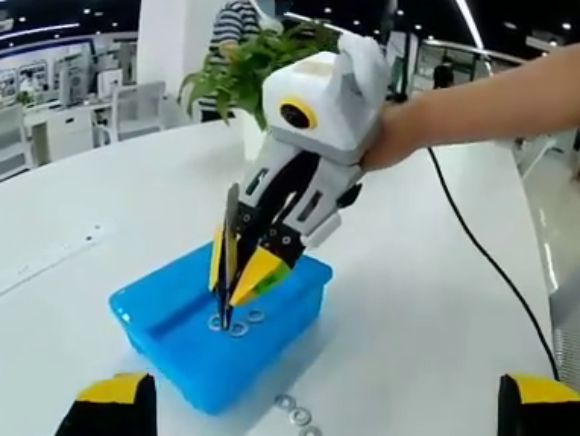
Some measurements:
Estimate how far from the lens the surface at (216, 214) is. 49.4cm
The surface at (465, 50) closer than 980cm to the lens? yes
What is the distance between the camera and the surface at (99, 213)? 48.3cm
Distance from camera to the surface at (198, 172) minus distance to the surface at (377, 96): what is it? 48.9cm
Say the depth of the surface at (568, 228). 242.0cm
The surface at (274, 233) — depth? 22.3cm
